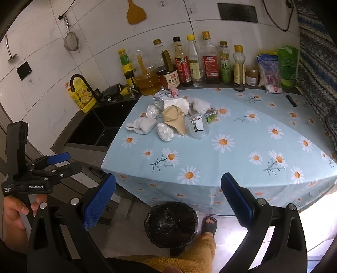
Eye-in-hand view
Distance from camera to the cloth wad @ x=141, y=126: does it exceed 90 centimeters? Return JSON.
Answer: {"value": false}
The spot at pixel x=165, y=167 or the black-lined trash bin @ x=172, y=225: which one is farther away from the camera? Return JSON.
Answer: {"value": "black-lined trash bin @ x=172, y=225"}
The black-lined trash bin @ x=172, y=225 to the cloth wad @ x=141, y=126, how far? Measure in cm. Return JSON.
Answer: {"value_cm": 57.4}
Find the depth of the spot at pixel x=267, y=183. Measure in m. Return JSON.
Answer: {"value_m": 0.222}
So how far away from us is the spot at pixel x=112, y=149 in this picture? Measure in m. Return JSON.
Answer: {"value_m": 0.435}
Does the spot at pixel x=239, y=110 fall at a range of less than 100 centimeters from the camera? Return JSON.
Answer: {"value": true}
